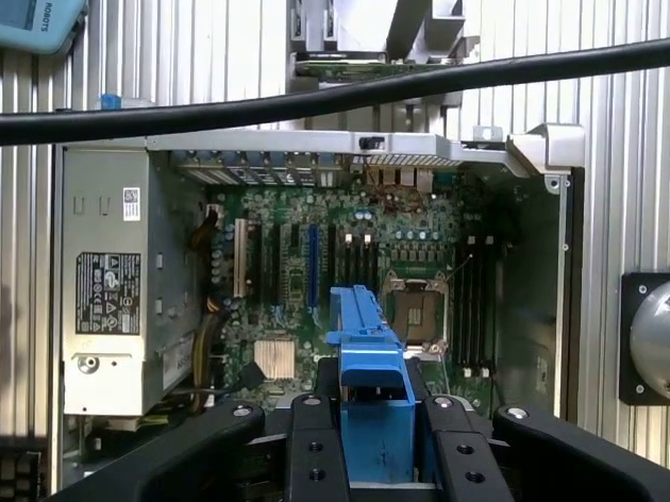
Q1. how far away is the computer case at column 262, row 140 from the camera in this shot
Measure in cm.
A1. It's 32.1 cm away.

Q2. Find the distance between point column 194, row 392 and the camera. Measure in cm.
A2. Point column 194, row 392 sits about 39.0 cm away.

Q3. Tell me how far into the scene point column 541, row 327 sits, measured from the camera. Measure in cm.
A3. 36.9 cm.

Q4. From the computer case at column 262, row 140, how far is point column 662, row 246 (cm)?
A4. Close to 49.5 cm.

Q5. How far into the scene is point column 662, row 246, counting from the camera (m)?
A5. Approximately 0.503 m.

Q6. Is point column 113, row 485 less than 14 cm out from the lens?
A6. Yep

